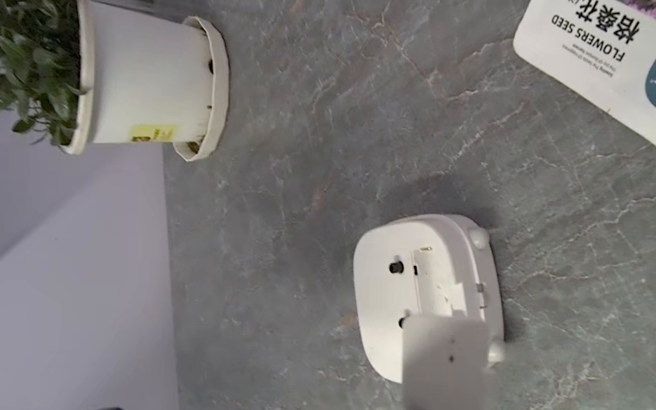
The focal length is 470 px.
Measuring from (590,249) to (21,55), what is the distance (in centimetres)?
49.5

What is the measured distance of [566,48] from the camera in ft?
0.723

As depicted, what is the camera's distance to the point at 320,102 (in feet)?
1.340

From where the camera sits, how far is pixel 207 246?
2.038 feet

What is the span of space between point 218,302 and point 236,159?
16.6 centimetres

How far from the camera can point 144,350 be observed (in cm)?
76.4

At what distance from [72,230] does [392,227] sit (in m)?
0.605

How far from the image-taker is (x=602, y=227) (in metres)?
0.216

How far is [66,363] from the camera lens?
2.351 ft

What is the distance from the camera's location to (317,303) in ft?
1.385

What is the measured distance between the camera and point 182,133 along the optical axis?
0.581m

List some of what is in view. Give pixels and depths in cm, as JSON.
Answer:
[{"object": "thin white cover", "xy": [446, 372], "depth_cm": 9.9}]

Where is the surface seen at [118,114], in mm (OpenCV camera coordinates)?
(-215, -90, 523)

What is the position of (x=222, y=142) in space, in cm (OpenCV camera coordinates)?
(-12.1, -7.2, 57.7)

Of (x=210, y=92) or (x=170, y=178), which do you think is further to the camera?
(x=170, y=178)

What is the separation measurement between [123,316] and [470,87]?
652 mm

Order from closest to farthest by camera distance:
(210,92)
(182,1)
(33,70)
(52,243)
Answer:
(33,70), (210,92), (182,1), (52,243)

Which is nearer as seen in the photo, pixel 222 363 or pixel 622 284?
pixel 622 284
